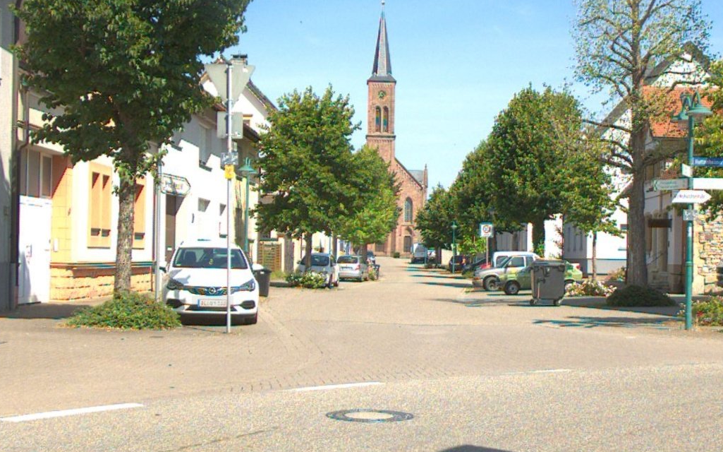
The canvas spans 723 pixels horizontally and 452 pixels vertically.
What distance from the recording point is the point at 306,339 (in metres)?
18.2

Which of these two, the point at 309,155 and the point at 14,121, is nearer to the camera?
the point at 14,121

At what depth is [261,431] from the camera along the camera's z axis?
9.16 m

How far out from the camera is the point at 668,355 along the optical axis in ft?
52.5

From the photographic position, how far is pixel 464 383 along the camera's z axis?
12476 mm

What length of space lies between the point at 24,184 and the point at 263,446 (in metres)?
19.0

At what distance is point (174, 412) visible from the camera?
392 inches

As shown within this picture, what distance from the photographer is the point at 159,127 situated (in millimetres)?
20108

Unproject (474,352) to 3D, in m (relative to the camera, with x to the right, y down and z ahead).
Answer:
(1.62, 1.73, 16.26)

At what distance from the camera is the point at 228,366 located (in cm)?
1386

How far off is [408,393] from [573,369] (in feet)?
10.4

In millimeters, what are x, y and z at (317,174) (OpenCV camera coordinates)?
(-1929, -2132, 49766)

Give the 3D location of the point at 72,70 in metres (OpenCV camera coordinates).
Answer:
(-4.72, -2.41, 18.92)

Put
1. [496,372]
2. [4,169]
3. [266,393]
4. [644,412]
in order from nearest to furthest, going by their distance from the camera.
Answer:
[644,412] < [266,393] < [496,372] < [4,169]

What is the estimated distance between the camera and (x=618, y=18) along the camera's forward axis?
32.2 metres

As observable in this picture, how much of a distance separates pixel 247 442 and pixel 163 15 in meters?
14.2

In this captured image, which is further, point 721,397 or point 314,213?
point 314,213

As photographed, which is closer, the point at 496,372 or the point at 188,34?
the point at 496,372

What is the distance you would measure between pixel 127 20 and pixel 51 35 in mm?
1338

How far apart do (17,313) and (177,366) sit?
10.1m

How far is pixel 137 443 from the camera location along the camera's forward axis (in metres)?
8.49

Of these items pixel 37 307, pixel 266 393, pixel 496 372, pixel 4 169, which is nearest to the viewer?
pixel 266 393

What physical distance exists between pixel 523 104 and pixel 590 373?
45.7 m
